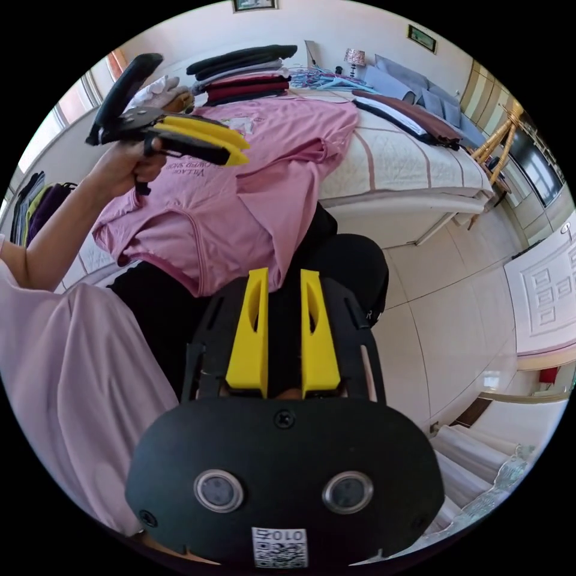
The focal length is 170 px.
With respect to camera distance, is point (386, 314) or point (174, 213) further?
point (386, 314)

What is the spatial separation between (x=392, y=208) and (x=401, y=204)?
0.077 ft

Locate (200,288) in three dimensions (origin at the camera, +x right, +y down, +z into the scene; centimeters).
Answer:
(-9.4, -0.7, 16.5)

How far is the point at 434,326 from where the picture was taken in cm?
58.7

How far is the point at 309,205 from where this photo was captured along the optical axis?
0.572 ft

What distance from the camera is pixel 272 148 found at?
7.83 inches

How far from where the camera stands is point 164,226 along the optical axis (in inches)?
7.57

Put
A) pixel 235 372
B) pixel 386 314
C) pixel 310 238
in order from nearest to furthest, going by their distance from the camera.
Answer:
1. pixel 235 372
2. pixel 310 238
3. pixel 386 314

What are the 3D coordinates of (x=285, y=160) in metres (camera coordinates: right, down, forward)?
(-0.005, -0.191, 0.197)

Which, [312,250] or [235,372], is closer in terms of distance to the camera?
[235,372]

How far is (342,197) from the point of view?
258 mm

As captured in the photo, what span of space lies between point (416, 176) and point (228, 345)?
0.416m

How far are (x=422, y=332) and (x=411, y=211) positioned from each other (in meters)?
0.532

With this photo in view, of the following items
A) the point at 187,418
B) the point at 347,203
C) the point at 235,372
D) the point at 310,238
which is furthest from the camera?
the point at 347,203

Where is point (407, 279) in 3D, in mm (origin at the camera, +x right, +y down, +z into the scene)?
(533, -68, 649)

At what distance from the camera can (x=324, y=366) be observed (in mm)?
65

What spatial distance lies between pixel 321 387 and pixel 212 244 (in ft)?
0.557

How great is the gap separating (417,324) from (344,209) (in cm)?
62.2

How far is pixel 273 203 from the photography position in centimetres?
17.2

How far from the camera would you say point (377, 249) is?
0.181 m

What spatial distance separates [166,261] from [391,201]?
0.398 meters

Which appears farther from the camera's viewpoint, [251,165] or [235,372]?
[251,165]

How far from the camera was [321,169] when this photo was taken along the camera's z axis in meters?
0.196
